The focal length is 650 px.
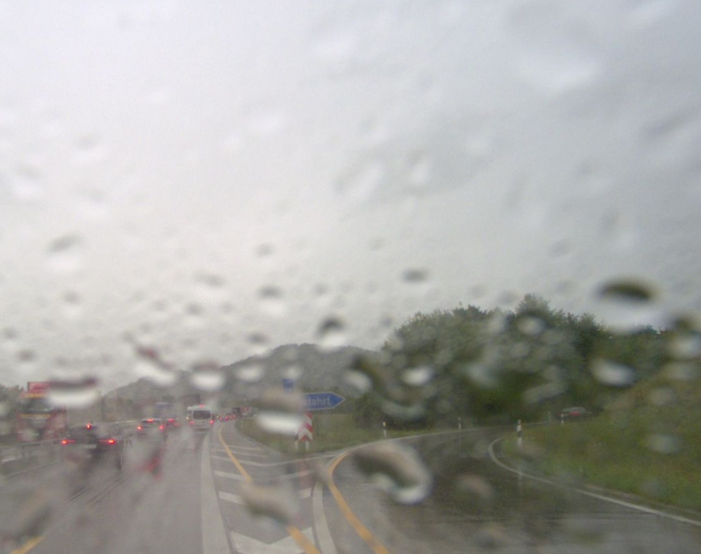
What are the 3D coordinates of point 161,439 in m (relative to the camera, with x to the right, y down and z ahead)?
(-11.16, 9.29, 36.43)

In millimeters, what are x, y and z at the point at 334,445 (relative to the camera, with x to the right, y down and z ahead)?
(-741, 7178, 28264)

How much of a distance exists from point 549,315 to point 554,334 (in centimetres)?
241

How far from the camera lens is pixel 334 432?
28.2 metres

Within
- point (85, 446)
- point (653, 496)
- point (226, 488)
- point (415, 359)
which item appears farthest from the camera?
point (415, 359)

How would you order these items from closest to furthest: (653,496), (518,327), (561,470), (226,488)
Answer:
1. (653,496)
2. (561,470)
3. (226,488)
4. (518,327)

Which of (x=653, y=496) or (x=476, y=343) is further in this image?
(x=476, y=343)

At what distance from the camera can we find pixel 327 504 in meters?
27.3

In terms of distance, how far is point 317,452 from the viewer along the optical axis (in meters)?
28.0

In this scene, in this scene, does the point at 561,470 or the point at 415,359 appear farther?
the point at 415,359

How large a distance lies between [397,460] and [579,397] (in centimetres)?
5989

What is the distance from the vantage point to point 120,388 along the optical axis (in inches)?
662

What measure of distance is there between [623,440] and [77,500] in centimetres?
1907

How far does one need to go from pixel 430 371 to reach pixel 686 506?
55.0m

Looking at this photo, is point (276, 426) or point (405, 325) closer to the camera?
point (276, 426)

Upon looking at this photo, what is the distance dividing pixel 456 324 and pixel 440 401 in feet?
43.9

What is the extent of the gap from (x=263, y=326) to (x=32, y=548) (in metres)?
30.5

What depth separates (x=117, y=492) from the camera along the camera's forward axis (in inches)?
629

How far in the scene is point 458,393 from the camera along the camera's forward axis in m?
66.6

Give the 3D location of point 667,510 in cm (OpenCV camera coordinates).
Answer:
(522, 400, 1216)

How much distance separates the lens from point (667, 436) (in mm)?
21739

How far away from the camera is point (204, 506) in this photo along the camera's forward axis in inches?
402

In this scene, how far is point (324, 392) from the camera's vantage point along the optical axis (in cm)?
3707
